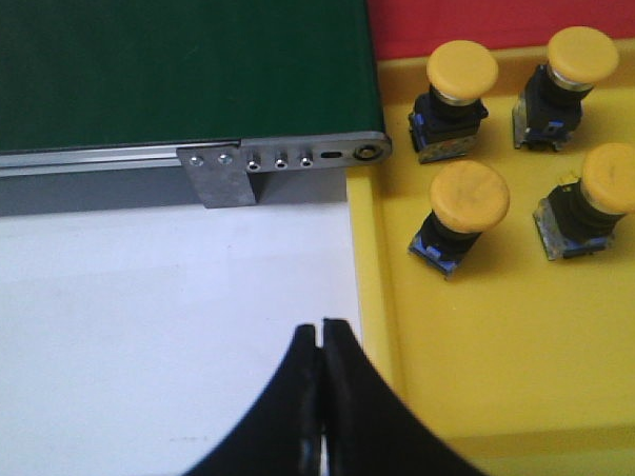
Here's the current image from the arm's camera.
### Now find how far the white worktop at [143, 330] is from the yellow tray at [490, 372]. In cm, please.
19.8 cm

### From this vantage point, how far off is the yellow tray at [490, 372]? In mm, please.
290 mm

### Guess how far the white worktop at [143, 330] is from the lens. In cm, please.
30.6 cm

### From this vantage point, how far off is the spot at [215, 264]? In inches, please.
12.6 in

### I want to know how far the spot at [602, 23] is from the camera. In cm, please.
38.6 cm

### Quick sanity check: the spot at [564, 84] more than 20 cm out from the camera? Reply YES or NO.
YES

